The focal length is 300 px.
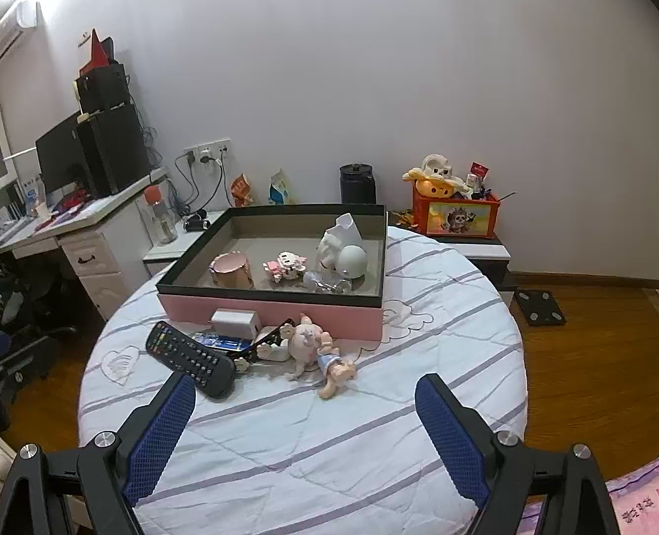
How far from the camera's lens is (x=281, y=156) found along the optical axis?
1252 millimetres

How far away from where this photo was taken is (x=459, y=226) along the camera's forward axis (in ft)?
3.605

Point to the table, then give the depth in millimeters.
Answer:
[308, 450], 220 millimeters

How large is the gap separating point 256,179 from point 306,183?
0.231 meters

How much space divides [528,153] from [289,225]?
123.0cm

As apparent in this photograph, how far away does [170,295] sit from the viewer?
13.64 inches

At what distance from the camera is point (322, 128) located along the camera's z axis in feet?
3.855

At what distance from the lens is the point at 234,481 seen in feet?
0.638

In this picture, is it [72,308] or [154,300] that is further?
[72,308]

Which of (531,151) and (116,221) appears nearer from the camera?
(116,221)

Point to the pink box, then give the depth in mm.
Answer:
(269, 310), 324 mm

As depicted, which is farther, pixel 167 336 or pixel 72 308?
pixel 72 308

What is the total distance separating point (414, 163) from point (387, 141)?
0.150 meters

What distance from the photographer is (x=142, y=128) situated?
1.172 m

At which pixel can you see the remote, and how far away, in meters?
(190, 359), 0.293 meters

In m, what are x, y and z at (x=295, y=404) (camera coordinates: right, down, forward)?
(-0.030, 0.127, 0.261)

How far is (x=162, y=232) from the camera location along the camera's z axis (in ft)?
3.855

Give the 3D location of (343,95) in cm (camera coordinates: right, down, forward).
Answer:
(7.0, -69.5, 108.9)

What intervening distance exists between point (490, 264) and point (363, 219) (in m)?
0.775

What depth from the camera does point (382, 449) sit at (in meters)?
0.215
